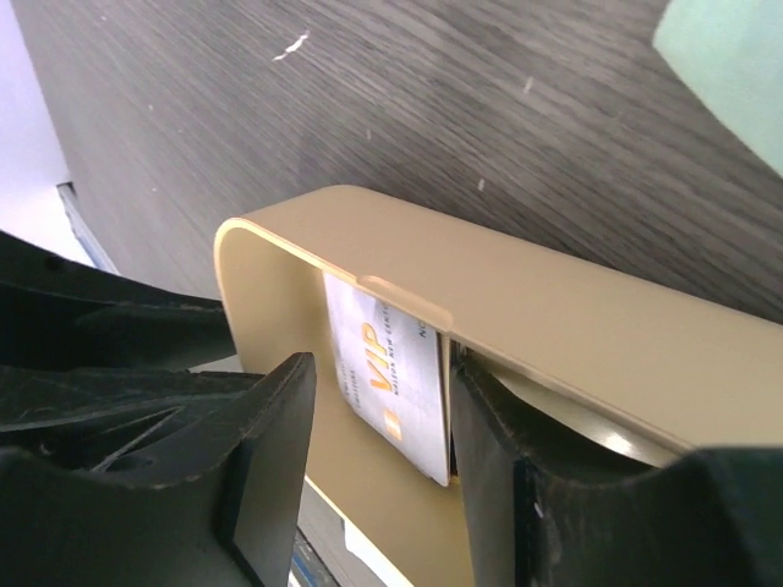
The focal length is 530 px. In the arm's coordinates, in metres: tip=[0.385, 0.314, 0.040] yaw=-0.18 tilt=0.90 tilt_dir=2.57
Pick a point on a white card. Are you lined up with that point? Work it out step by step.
White card: at (383, 341)
Where the gripper would land if lowered straight down: (403, 351)
Offset right in the picture ≈ -0.009 m
Offset up in the picture ≈ -0.002 m
Picture right, in the arm's axes = (cos(yaw), sin(yaw)) = (cos(-0.18), sin(-0.18)) = (0.984, -0.179)
Picture up, in the arm's axes = (-sin(yaw), cos(yaw)) = (0.179, 0.984)
Move = offset right · picture right + offset up · picture up = -0.009 · (0.984, -0.179) + (-0.002) · (0.179, 0.984) = (-0.009, 0.000) m
Target = tip + move = (0.385, 0.314) + (-0.009, 0.000) = (0.376, 0.314) m
Length of the move = √((-0.009)² + 0.000²) = 0.009 m
Lined up (within 0.02 m)? 0.009 < 0.02, so yes
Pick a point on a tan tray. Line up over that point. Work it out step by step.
Tan tray: at (686, 369)
Where the gripper would land if lowered straight down: (403, 351)
Offset right in the picture ≈ 0.072 m
Offset up in the picture ≈ 0.044 m, after correcting for the viewing angle (in raw pixels, the point is below the landing spot)
Picture right, in the arm's axes = (cos(yaw), sin(yaw)) = (cos(-0.18), sin(-0.18)) = (0.984, -0.179)
Picture up, in the arm's axes = (-sin(yaw), cos(yaw)) = (0.179, 0.984)
Move = offset right · picture right + offset up · picture up = 0.072 · (0.984, -0.179) + 0.044 · (0.179, 0.984) = (0.079, 0.030) m
Target = tip + move = (0.385, 0.314) + (0.079, 0.030) = (0.464, 0.344) m
Length of the move = √(0.079² + 0.030²) = 0.085 m
Lined up before moving (within 0.02 m)? 0.085 ≥ 0.02, so no
